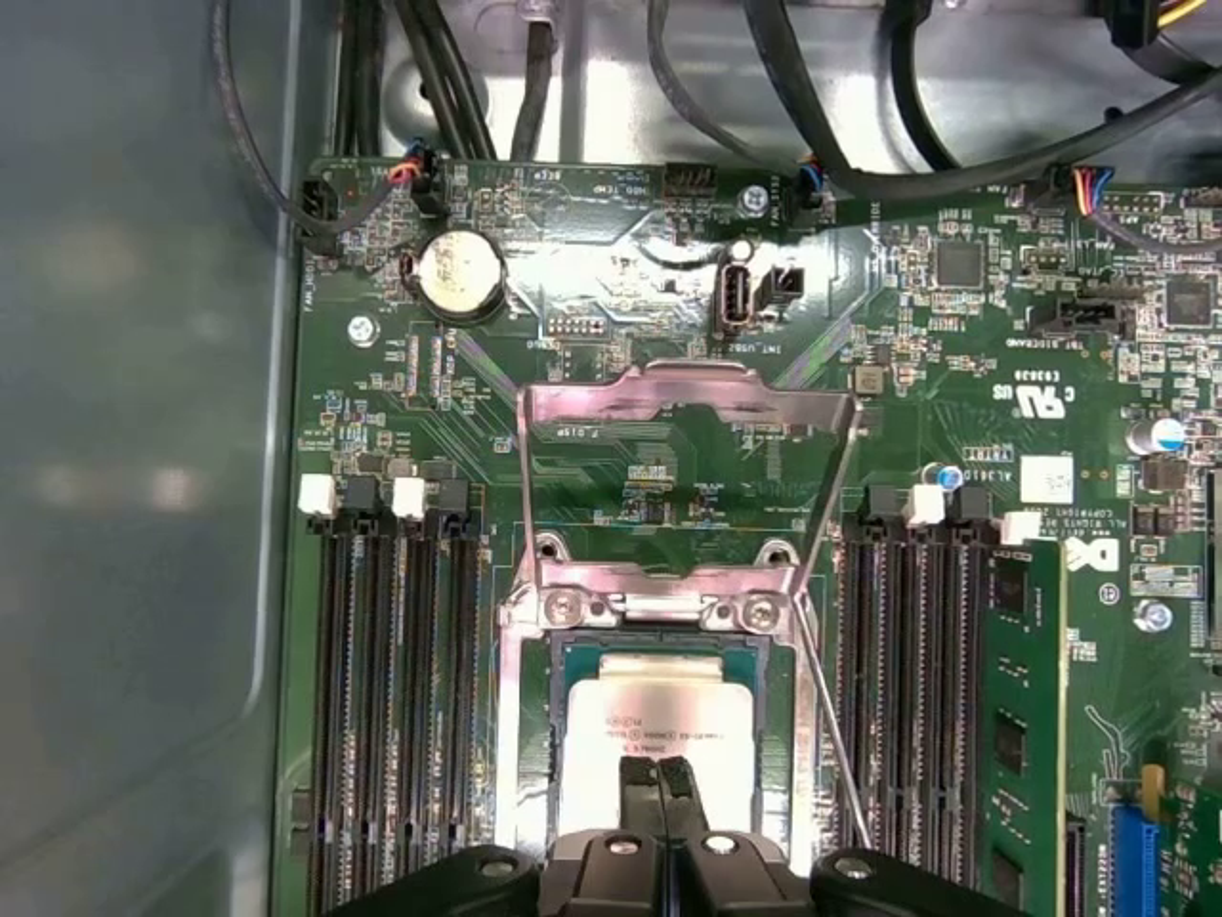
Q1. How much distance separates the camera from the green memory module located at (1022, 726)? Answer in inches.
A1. roughly 6.3 inches

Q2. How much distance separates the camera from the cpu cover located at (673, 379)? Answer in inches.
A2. roughly 4.9 inches

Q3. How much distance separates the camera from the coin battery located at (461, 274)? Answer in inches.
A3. roughly 7.1 inches

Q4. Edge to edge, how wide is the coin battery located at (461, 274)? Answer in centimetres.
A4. roughly 2.1 centimetres

